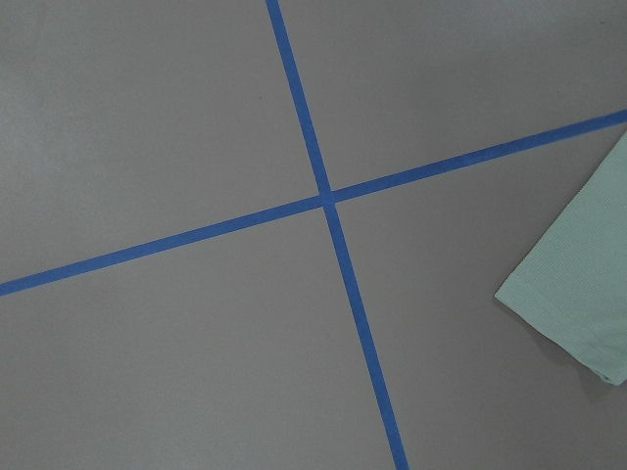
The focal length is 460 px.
* **the spot at column 27, row 255 depth (from camera):** 15.1 inches.
* **real distance the spot at column 27, row 255 to the spot at column 98, row 123:** 5.0 inches.
* **the spot at column 98, row 123 depth value:** 15.3 inches.
* **depth at the spot at column 528, row 241:** 14.6 inches.
* **distance camera to the spot at column 538, row 50:** 14.8 inches.
* **the spot at column 545, row 289 z distance from camera:** 14.4 inches.
* **the spot at column 458, row 337 z distance from camera:** 14.5 inches.
* **the spot at column 426, row 288 z-depth:** 14.6 inches.
